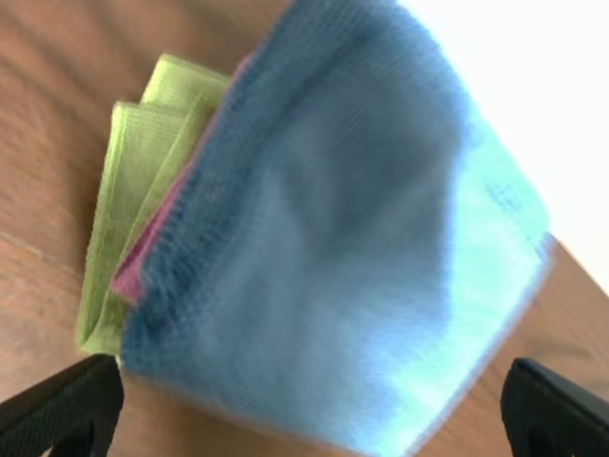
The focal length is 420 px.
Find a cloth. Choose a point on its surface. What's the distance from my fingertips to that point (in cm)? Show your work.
Where the fingertips would meet: pixel (303, 377), depth ≈ 9.5 cm
Cloth: pixel (157, 126), depth ≈ 18.5 cm
Ahead = object depth - fingertip depth = 18.5 - 9.5 = 9.0 cm
Right of the fingertips ≈ -6.6 cm
Down from the fingertips ≈ -8.0 cm
Distance = √(ahead² + right² + down²) = √(9.0² + (-6.6)² + (-8.0)²) = 13.7 cm
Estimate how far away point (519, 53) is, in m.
0.259
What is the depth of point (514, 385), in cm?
8.9
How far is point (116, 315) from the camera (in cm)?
16.9
